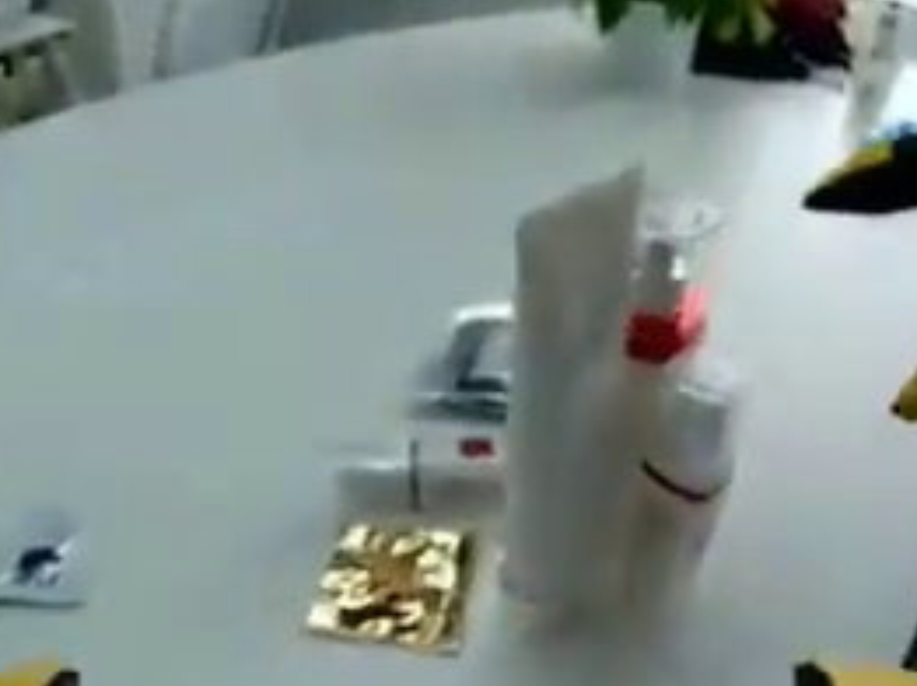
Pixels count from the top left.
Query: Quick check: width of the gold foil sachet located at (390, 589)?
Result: 2.5 in, roughly.
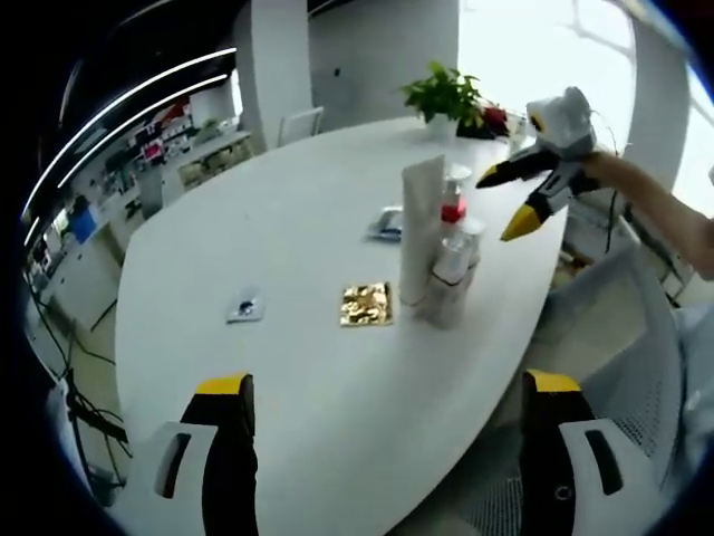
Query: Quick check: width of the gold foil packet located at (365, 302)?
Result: 2.5 in, roughly.
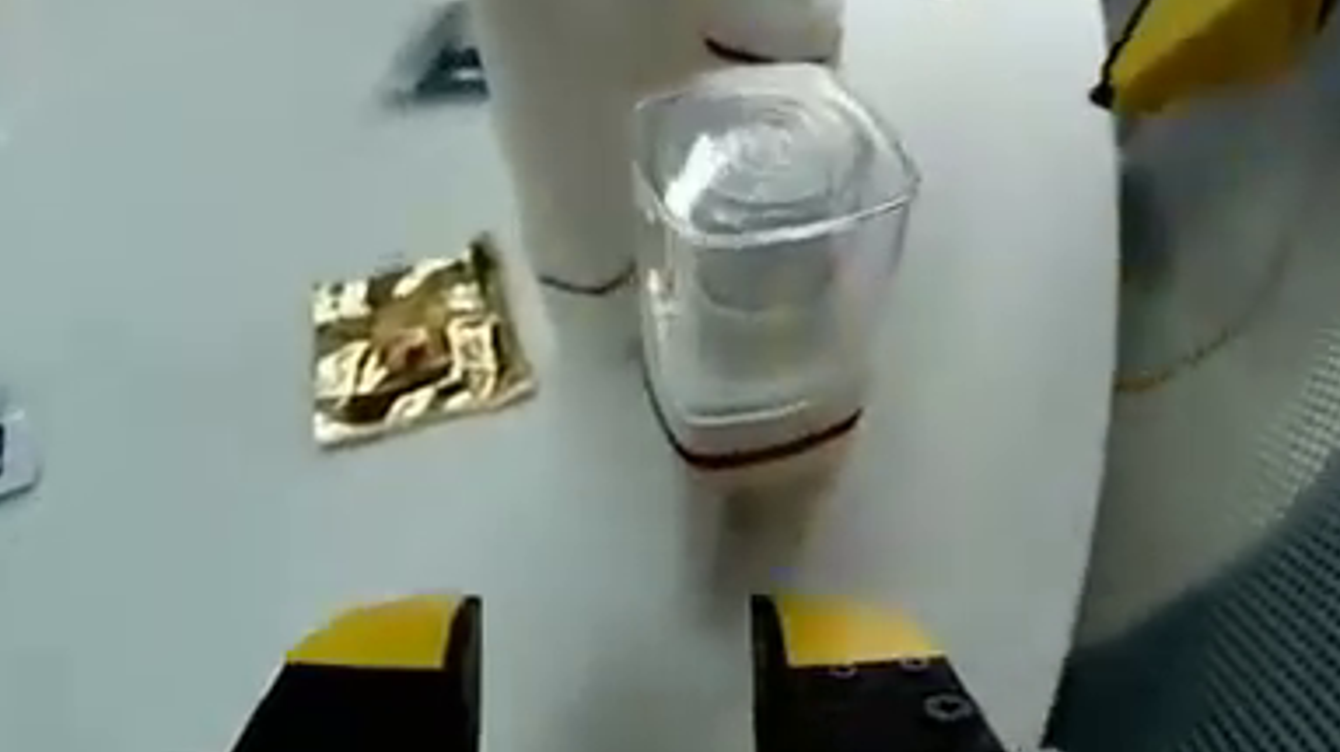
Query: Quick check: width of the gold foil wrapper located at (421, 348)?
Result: 2.4 in, roughly.
